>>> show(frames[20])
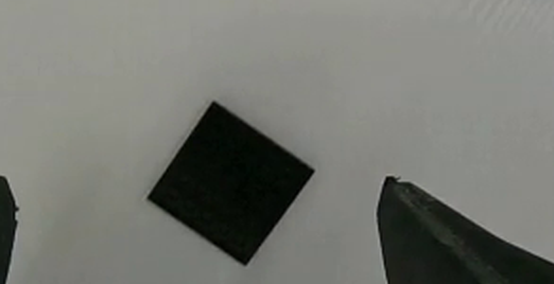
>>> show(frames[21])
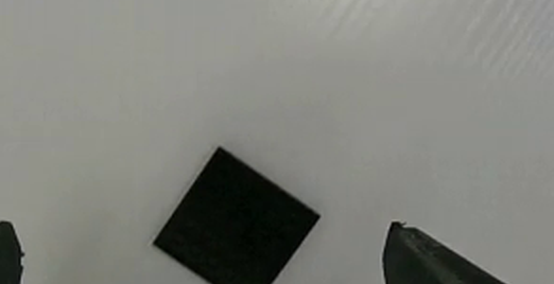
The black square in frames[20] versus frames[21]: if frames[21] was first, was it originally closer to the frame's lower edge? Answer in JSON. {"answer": "yes"}
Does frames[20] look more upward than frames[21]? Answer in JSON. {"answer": "no"}
